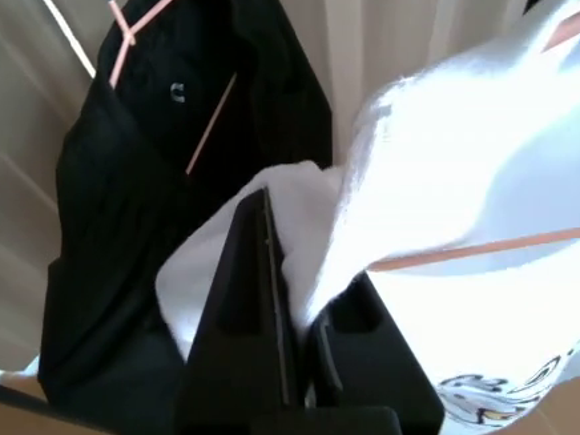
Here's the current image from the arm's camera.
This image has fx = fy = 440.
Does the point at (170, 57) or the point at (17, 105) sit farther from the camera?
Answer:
point at (17, 105)
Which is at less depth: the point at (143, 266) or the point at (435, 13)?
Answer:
point at (143, 266)
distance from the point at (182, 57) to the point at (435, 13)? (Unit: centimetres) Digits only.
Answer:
60.5
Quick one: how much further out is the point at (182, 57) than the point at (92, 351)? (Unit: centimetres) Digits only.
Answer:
9.6
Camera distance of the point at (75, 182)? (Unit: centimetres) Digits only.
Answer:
25.1
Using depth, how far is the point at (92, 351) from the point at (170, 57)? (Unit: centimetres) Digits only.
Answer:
24.0
